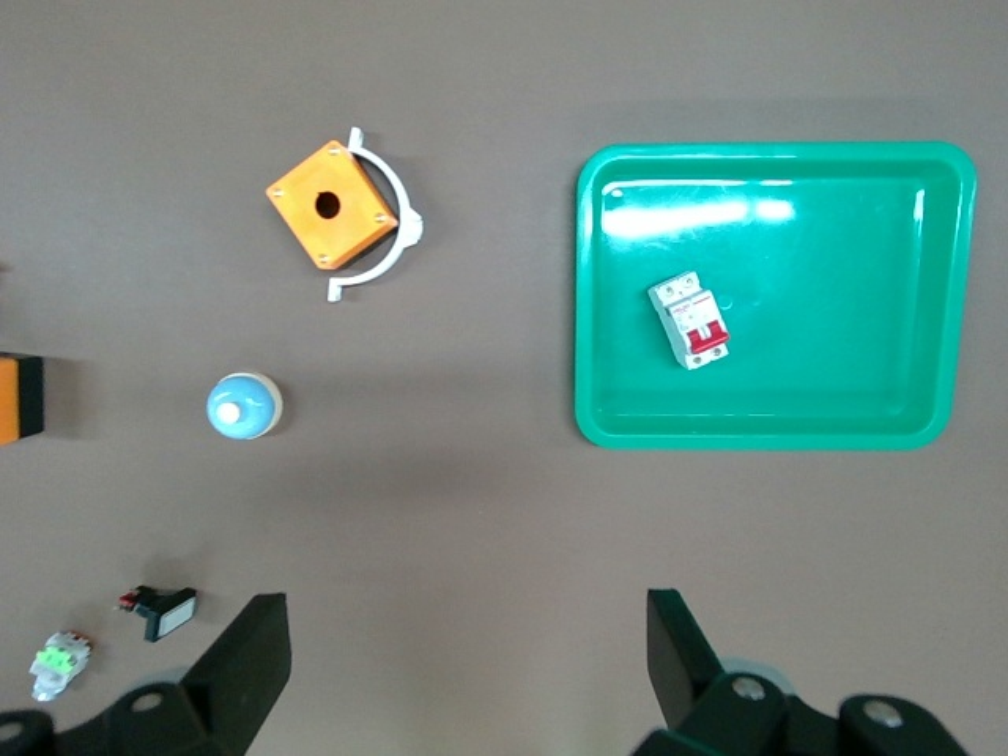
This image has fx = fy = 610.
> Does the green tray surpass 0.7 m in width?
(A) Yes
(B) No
B
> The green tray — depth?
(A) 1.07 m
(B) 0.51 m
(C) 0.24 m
B
